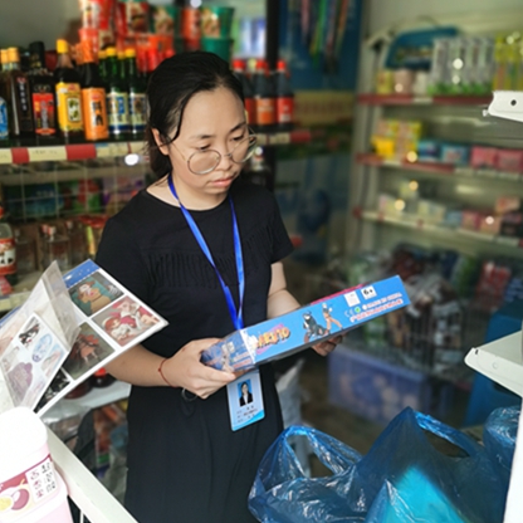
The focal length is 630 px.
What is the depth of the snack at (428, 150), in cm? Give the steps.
Edge pixels: (416, 150), (440, 150)
Actual size ≈ 9.0 cm
Size in the image = 440 − 416 = 24 px
Distance from the camera = focal length × actual size ÷ size in the image = 630 × 9.0 ÷ 24 = 236.2 cm
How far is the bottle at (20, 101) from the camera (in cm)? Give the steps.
Edge pixels: (14, 47), (24, 145)
Actual size ≈ 24.7 cm
Size in the image = √((24 − 14)² + (145 − 47)²) = 99 px
Distance from the camera = focal length × actual size ÷ size in the image = 630 × 24.7 ÷ 99 = 157.2 cm
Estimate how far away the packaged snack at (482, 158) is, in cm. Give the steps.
Edge pixels: (469, 157), (497, 157)
Actual size ≈ 9.5 cm
Size in the image = 497 − 469 = 28 px
Distance from the camera = focal length × actual size ÷ size in the image = 630 × 9.5 ÷ 28 = 213.8 cm
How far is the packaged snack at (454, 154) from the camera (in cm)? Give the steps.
Edge pixels: (439, 154), (469, 154)
Actual size ≈ 11.0 cm
Size in the image = 469 − 439 = 30 px
Distance from the camera = focal length × actual size ÷ size in the image = 630 × 11.0 ÷ 30 = 231.0 cm
